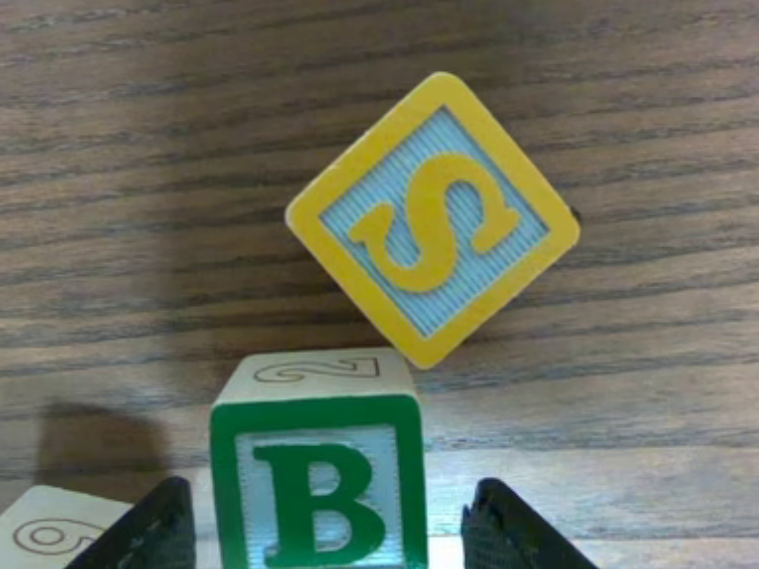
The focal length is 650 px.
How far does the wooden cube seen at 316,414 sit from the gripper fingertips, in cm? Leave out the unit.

1.7

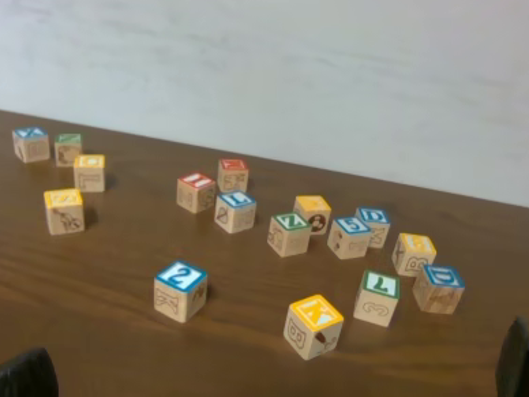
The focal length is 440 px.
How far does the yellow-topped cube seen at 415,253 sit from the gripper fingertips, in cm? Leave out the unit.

35.3

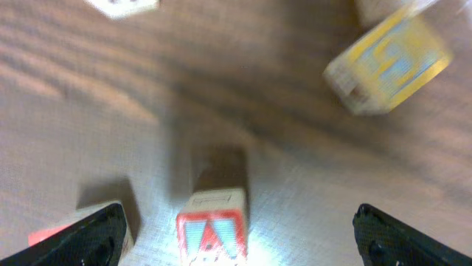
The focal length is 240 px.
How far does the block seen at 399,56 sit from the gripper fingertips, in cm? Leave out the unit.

9.3

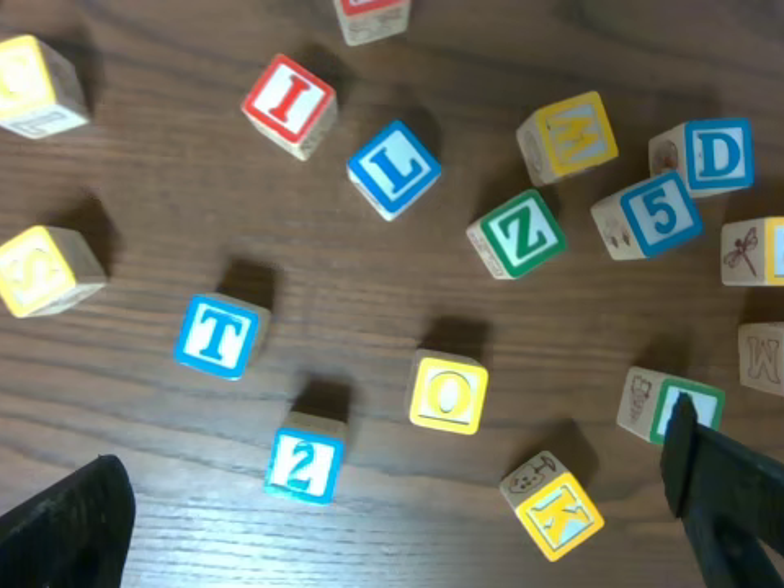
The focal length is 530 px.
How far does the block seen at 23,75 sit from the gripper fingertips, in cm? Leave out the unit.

22.9

